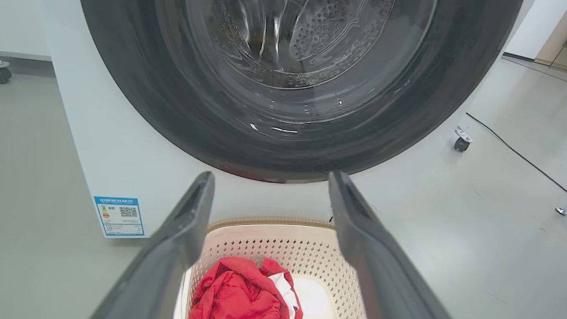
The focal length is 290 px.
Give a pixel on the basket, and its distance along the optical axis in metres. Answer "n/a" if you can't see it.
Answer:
299,241, 0.524 m
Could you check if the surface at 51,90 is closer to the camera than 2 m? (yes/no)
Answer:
yes
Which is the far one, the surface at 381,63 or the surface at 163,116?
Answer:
the surface at 381,63
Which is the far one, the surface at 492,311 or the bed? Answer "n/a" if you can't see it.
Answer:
n/a
